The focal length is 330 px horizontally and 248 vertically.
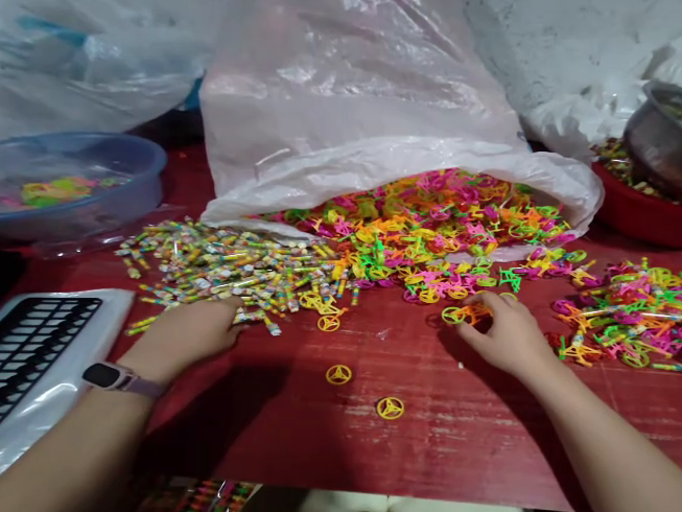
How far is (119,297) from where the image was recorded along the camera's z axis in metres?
0.540

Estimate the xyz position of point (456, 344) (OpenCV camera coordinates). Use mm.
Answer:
(155, 156, 403)

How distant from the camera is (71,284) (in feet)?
2.098

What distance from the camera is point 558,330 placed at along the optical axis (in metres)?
0.404

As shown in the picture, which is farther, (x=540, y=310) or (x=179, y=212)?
(x=179, y=212)

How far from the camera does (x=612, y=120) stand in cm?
68.0

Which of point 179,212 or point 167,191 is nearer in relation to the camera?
point 179,212

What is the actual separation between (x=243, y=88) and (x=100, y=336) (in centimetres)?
55.5

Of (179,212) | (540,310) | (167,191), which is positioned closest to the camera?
(540,310)

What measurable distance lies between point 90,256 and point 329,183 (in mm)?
475

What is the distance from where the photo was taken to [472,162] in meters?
0.387

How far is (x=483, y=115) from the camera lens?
60.1 cm

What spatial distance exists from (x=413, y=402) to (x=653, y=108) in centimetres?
61.4

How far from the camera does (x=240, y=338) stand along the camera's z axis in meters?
0.473

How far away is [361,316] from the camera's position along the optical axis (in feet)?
1.548

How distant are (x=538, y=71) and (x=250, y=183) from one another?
0.946 meters

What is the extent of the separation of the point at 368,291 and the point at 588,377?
343mm

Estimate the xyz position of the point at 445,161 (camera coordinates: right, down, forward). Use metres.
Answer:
(0.124, -0.145, 0.383)

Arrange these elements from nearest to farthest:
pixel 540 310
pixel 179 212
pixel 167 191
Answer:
pixel 540 310
pixel 179 212
pixel 167 191

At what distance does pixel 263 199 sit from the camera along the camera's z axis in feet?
1.653

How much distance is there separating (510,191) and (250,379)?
21.30 inches

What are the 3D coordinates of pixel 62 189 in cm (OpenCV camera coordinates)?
(-55.0, -16.8, 83.4)
